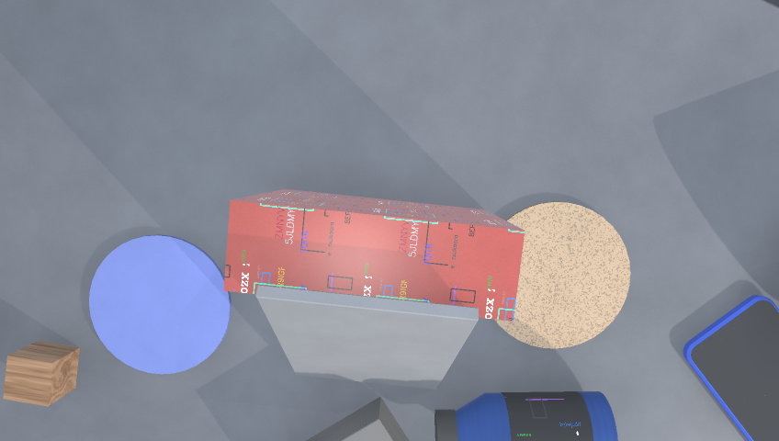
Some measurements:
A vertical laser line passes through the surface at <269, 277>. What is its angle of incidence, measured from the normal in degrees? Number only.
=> 0
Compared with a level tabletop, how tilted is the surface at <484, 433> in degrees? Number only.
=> 38
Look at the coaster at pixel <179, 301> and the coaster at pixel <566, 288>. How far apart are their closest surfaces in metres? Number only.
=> 0.176
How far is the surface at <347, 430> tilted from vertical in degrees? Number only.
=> 0
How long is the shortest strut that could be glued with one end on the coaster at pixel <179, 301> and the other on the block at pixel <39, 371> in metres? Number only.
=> 0.019
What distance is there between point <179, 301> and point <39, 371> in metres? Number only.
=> 0.097
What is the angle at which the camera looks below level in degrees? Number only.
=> 84
